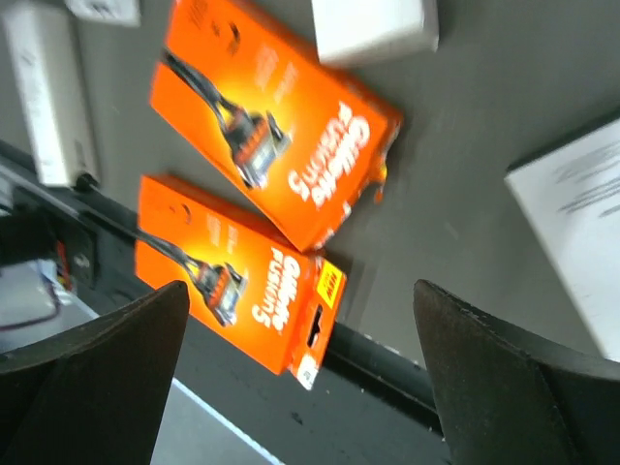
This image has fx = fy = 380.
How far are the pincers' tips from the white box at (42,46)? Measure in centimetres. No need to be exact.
~37 centimeters.
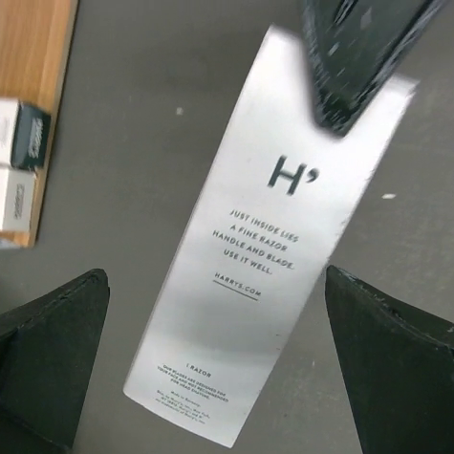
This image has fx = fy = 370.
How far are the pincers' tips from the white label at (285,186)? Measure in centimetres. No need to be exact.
~5 centimeters.
